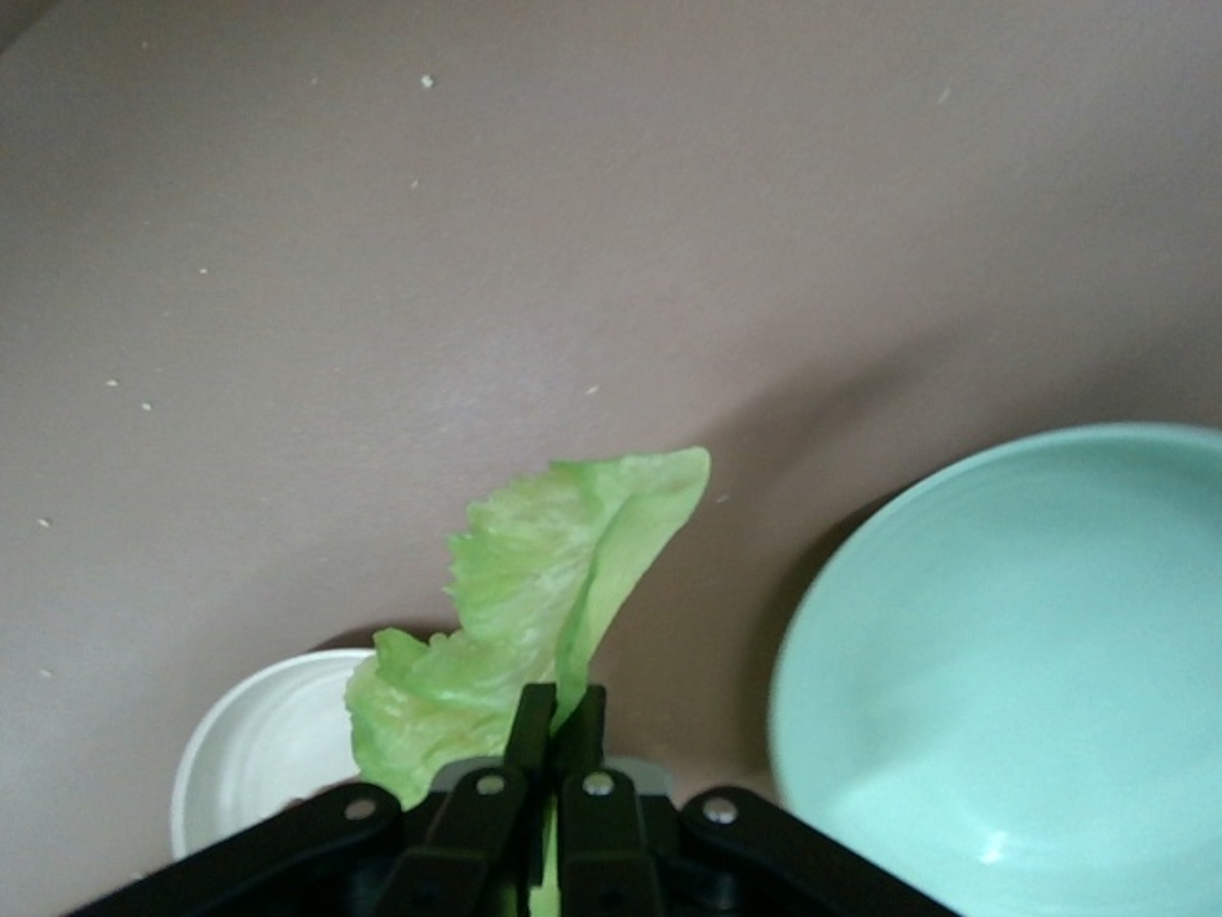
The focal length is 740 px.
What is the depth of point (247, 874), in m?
0.095
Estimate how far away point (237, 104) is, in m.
0.284
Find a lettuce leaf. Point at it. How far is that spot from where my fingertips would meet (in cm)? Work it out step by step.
Where the fingertips would meet: at (567, 730), depth: about 16.4 cm
Lettuce leaf: at (554, 553), depth: about 15.9 cm
Ahead = object depth - fingertip depth = 15.9 - 16.4 = -0.5 cm
Right of the fingertips: about -0.2 cm
Down from the fingertips: about -4.0 cm
Straight-line distance = sqrt(ahead^2 + right^2 + down^2) = sqrt((-0.5)^2 + (-0.2)^2 + (-4.0)^2) = 4.0 cm
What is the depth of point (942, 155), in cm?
23.6
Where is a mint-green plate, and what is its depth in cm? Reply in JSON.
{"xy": [995, 725], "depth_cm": 25.5}
